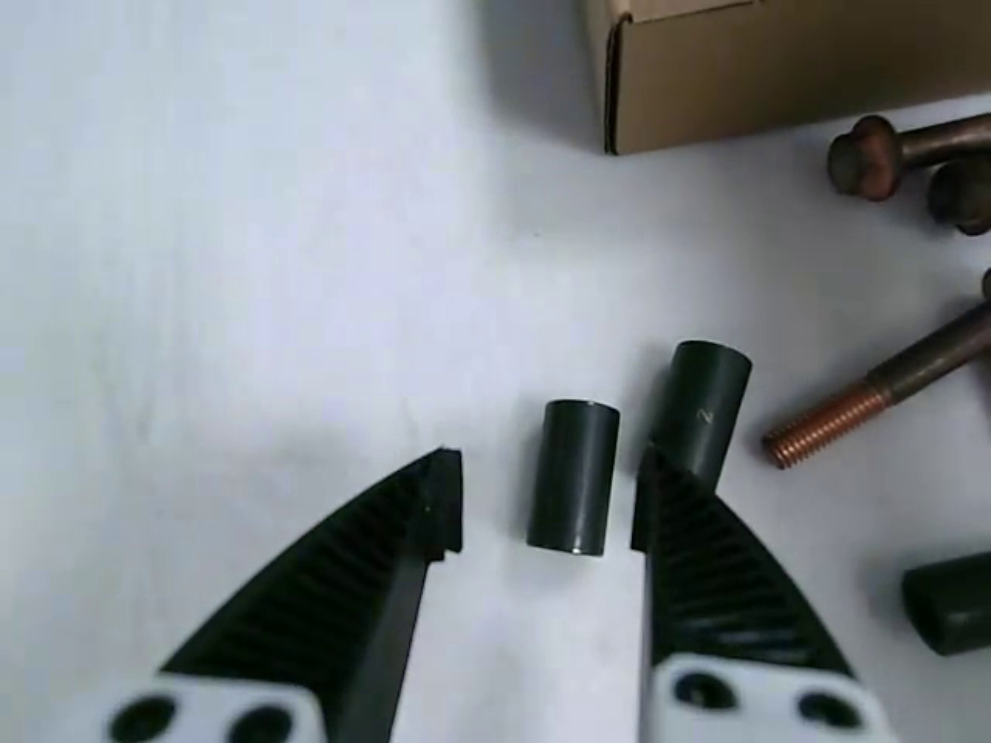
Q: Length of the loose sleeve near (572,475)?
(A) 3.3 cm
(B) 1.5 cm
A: A
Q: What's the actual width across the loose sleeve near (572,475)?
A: 1.7 cm.
